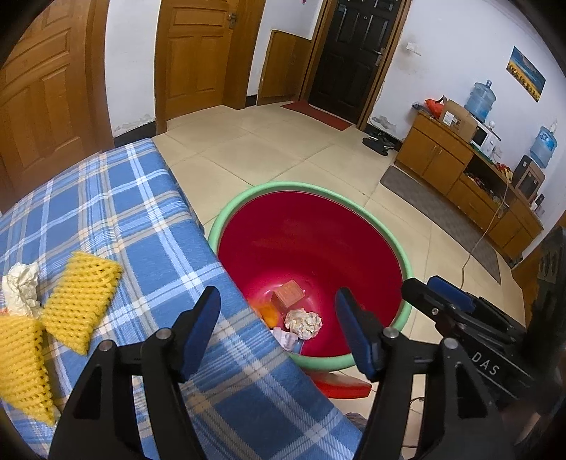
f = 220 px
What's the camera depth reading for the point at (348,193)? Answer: 1.28 m
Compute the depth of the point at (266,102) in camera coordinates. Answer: 2.15 m
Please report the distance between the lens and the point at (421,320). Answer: 0.79 m
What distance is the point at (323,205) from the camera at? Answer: 0.32 m
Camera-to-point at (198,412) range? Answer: 0.10 m
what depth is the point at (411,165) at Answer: 1.63 m
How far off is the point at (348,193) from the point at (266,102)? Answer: 1.62 m
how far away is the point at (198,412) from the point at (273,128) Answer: 1.89 m
